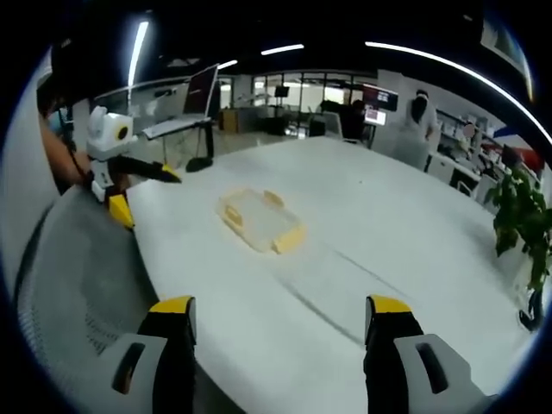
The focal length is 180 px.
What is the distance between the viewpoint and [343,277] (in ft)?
0.820

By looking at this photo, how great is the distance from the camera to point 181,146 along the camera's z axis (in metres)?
0.946

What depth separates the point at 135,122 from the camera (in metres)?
3.487

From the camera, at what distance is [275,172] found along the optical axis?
559 mm

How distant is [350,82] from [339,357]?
5.993m

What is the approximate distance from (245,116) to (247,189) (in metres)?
4.604

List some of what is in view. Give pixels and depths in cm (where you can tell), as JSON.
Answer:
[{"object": "monitor", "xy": [200, 90], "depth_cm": 63.1}, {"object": "chair", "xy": [78, 276]}, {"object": "container", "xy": [259, 220], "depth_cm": 35.4}]

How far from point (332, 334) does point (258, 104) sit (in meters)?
5.853

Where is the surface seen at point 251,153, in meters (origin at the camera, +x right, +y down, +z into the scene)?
(-0.112, -0.240, 0.724)

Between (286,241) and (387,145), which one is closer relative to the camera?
(286,241)

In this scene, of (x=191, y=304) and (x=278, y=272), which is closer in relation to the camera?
(x=191, y=304)

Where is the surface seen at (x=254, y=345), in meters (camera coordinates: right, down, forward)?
(-0.026, 0.150, 0.164)

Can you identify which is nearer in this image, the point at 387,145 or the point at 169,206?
the point at 169,206

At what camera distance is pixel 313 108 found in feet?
15.595

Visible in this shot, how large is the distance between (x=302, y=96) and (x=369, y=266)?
574.8 centimetres

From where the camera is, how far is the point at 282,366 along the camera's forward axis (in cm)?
14.3

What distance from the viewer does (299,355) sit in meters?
0.155

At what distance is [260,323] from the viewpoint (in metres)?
0.187
